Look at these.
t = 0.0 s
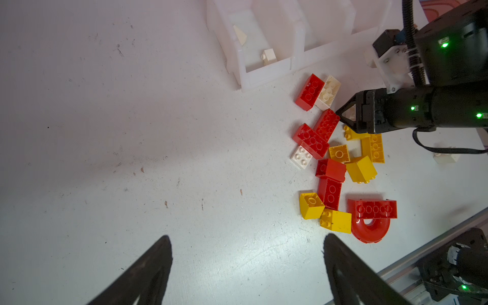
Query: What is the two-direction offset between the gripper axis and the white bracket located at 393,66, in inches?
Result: Needs 9.6 inches to the right and 3.0 inches up to point at the white bracket located at 393,66.
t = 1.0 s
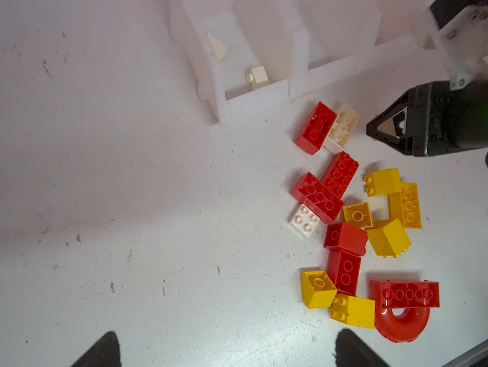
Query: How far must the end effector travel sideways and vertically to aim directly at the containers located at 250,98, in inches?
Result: Jog 1.4 inches to the right and 2.7 inches up.
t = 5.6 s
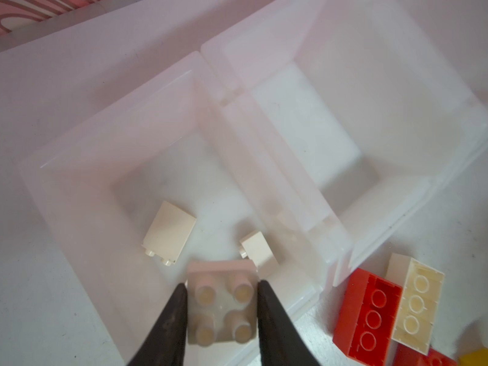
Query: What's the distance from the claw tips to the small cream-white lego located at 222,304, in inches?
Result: About 0.5 inches.
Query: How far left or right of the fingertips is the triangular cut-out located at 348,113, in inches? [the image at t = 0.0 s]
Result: For the triangular cut-out located at 348,113: 8.2 inches to the right.
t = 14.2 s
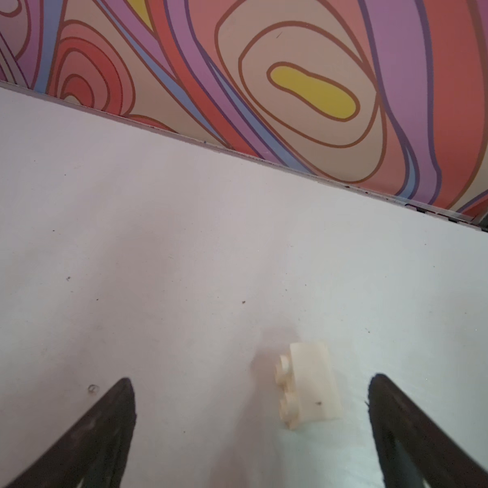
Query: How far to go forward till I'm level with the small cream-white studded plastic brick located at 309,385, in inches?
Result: About 0.9 inches.
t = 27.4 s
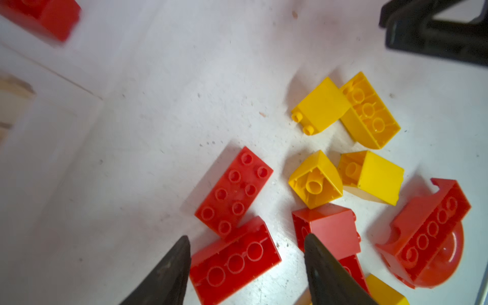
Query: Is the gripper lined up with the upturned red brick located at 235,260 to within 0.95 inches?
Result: Nope
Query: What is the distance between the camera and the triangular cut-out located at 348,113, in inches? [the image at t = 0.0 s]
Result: Around 13.4 inches.
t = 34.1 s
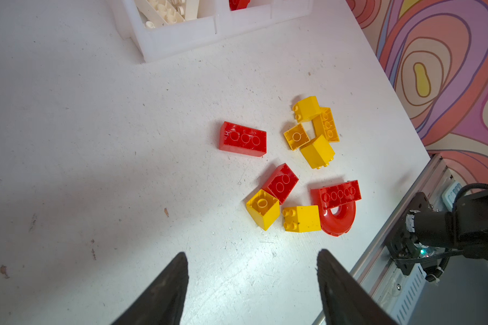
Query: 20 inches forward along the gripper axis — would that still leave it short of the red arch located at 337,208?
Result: Nope
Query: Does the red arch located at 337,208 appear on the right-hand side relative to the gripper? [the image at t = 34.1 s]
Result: Yep
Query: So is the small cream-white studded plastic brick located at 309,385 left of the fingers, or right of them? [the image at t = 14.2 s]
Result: Right, no doubt.
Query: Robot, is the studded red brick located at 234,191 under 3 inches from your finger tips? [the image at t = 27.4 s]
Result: Yep
